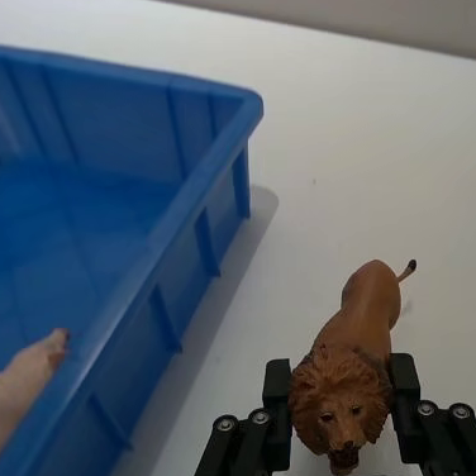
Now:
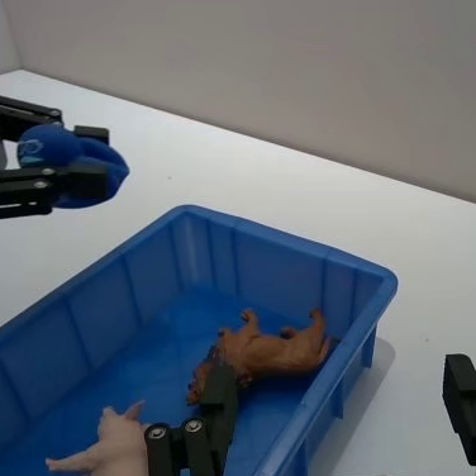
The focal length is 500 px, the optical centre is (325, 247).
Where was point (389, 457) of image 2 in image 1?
[280, 309]
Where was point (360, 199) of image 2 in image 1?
[223, 44]
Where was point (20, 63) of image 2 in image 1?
out of view
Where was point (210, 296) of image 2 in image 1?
[40, 168]
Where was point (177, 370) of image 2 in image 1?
[3, 257]
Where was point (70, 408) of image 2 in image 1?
out of view
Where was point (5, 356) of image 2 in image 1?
out of view
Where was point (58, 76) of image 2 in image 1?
out of view
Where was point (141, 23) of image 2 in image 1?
out of view
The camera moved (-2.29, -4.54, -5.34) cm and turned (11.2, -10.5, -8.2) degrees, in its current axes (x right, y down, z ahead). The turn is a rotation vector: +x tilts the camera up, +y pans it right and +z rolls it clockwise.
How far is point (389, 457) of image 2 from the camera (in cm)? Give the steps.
Same point in image 1: (280, 309)
Lens distortion: small
Corrected for the turn = (280, 309) rotated by (-11.2, 10.5, 8.2) degrees = (356, 411)
Disparity in y = 411 - 457 = -46 px
Pixels from centre = 411 - 247 = 164 px
Depth = (focal length × move down - pixels from centre × move ahead) / disparity = (500 × (-4.54) - 164 × (-5.34)) / (-46) = (-2270 - (-875.76)) / (-46) = -1394.24 / (-46) = 30.3 cm
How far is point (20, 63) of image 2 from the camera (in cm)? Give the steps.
Same point in image 1: out of view, so can't triangulate
Estimated depth ≈ 84.6 cm
